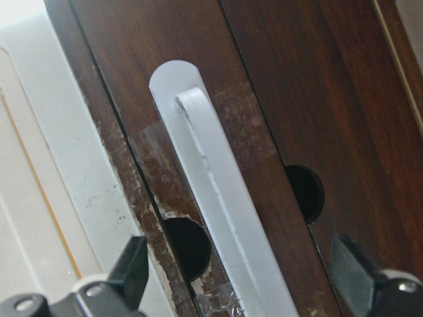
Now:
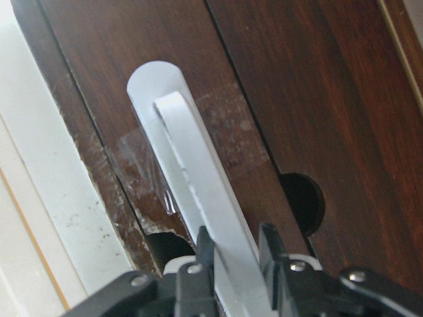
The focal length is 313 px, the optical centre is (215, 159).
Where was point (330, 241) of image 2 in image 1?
[329, 230]
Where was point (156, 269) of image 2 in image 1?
[168, 249]
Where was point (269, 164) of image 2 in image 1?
[277, 157]
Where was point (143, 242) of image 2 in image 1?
[157, 224]
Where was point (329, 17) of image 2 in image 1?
[332, 25]
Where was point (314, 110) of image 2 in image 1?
[316, 108]
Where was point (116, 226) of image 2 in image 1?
[133, 208]
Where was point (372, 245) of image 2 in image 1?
[367, 234]
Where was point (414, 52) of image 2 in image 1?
[408, 59]
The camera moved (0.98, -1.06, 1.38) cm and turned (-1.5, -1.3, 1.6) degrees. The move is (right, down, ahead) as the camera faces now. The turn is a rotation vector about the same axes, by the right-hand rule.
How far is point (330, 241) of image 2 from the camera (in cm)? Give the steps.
In image 1: (329, 230)
Lens distortion: small
Corrected for the turn = (329, 230) rotated by (1.5, 1.3, -1.6) degrees = (338, 219)
Parallax in y = 219 - 241 = -22 px
Pixels from centre = 219 - 159 = 60 px
Depth = (focal length * move down - pixels from centre * move ahead) / parallax = (313 * (-1.06) - 60 * 1.38) / (-22) = (-331.78 - 82.8) / (-22) = -414.58 / (-22) = 18.8 cm
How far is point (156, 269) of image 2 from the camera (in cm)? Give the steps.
In image 1: (168, 249)
Lens distortion: small
Corrected for the turn = (168, 249) rotated by (1.5, 1.3, -1.6) degrees = (178, 241)
Parallax in y = 241 - 269 = -28 px
Pixels from centre = 241 - 159 = 82 px
Depth = (focal length * move down - pixels from centre * move ahead) / parallax = (313 * (-1.06) - 82 * 1.38) / (-28) = (-331.78 - 113.16) / (-28) = -444.94 / (-28) = 15.9 cm
